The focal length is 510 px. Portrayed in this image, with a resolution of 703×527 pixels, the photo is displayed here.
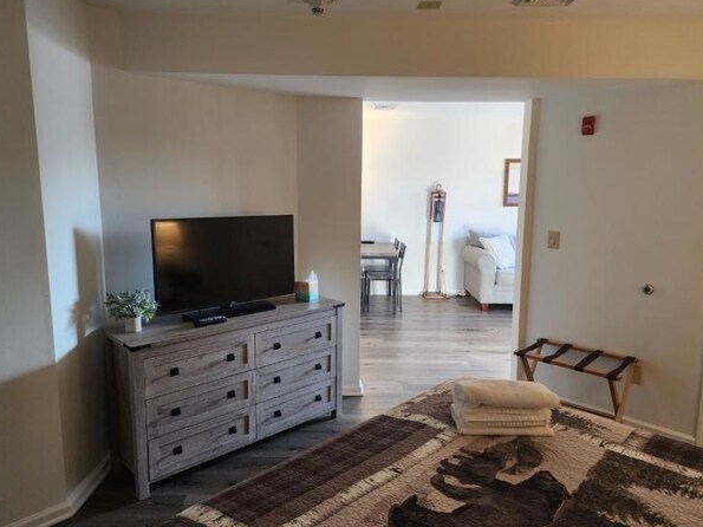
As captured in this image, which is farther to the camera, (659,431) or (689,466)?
(659,431)

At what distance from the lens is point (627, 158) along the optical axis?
3.08m

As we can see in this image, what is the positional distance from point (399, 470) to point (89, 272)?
1906 millimetres

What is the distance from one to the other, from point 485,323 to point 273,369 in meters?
3.50

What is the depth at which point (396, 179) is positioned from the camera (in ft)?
23.7

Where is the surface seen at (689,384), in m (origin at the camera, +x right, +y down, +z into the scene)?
(1.95, 0.70, 2.94)

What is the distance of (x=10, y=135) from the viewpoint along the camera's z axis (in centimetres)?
206

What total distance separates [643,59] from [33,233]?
309cm

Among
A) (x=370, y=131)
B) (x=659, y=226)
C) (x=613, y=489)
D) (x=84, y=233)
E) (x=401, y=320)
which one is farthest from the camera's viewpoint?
(x=370, y=131)

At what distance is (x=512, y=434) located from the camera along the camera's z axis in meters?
1.70

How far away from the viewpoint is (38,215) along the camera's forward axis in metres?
2.12

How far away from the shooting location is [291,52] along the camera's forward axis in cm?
275

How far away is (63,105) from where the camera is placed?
2.31 metres

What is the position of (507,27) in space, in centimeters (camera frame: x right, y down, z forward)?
(83, -125, 274)

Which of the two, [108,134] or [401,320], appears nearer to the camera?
[108,134]

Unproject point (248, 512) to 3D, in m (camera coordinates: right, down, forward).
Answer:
(-0.26, 0.63, 1.30)

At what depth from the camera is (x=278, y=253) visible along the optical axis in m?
3.21

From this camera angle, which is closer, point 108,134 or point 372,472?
point 372,472

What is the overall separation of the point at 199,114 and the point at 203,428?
178 cm

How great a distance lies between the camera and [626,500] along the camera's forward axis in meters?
1.36

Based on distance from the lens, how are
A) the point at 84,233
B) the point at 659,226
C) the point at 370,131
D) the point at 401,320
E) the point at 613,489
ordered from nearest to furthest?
1. the point at 613,489
2. the point at 84,233
3. the point at 659,226
4. the point at 401,320
5. the point at 370,131

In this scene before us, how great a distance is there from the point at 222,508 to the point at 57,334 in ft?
4.48

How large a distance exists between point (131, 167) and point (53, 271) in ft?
2.69
